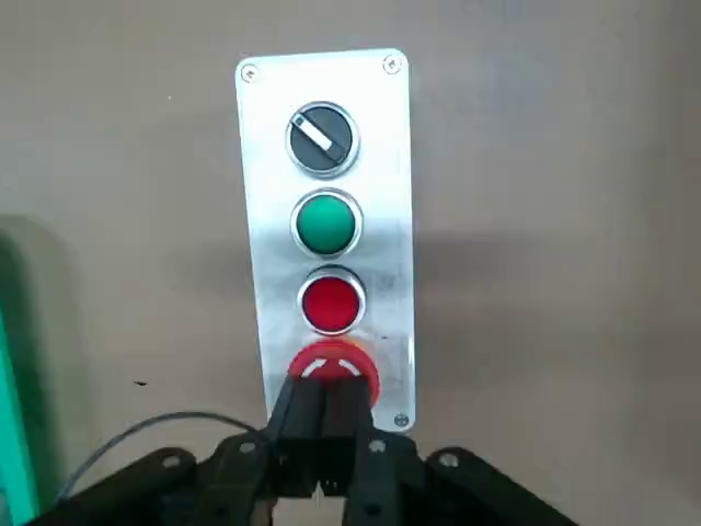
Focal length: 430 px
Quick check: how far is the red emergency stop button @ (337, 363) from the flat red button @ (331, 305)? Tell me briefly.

Around 2.4 cm.

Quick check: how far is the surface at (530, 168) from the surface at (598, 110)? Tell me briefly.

Around 4.6 cm.

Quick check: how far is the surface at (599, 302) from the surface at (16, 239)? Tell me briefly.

Around 35.7 cm.

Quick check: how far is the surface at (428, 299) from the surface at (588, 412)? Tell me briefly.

Around 12.5 cm.

